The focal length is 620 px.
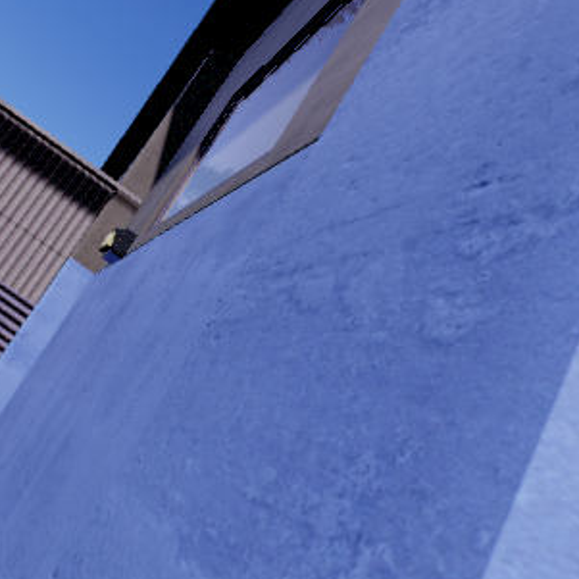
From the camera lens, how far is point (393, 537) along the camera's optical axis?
1.82ft

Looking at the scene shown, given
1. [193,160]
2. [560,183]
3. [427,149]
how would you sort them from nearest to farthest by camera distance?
[560,183] < [427,149] < [193,160]

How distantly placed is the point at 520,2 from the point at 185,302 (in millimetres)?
2957

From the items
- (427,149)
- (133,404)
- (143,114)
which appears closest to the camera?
(427,149)

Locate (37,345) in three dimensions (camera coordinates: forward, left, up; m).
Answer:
(9.45, 4.11, -0.91)

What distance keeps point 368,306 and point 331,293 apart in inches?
4.6

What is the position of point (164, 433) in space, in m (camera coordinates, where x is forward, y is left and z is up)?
(1.14, 0.24, -0.27)

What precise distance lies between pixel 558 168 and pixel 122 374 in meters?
3.66

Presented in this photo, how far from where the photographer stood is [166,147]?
10780 millimetres

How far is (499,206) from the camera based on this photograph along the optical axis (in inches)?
28.9

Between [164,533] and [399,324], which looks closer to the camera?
[399,324]

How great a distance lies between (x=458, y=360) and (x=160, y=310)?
373 centimetres

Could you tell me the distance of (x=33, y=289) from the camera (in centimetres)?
969

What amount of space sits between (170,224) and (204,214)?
4.51 feet

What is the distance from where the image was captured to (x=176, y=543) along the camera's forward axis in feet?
2.78

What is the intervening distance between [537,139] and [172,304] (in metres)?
3.45

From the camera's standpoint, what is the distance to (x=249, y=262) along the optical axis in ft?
4.47

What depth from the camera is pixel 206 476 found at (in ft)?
2.95

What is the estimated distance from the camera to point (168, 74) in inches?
515

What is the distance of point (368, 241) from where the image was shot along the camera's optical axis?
0.95 meters

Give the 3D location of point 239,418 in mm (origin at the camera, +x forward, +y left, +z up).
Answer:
(928, 81, -191)

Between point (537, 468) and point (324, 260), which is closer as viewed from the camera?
point (537, 468)

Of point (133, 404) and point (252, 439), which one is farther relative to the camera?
point (133, 404)
